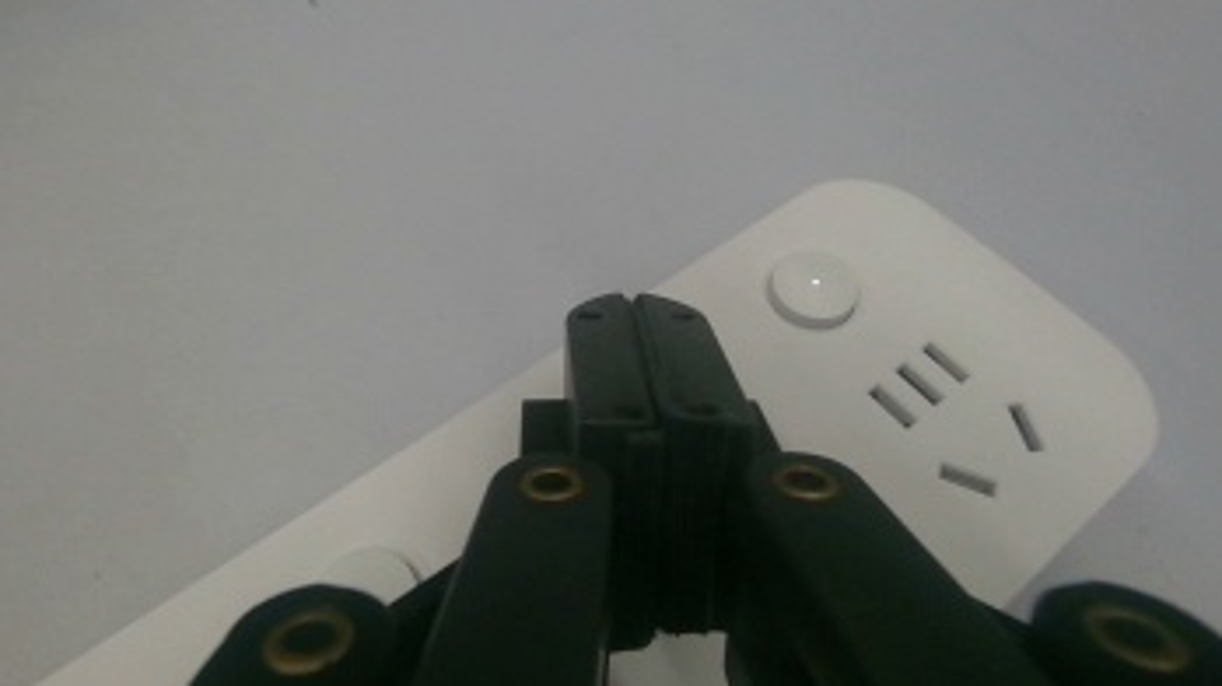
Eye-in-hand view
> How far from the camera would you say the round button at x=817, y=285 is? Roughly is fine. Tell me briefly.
The round button at x=817, y=285 sits 5 in from the camera.
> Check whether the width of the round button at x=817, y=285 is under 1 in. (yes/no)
Yes.
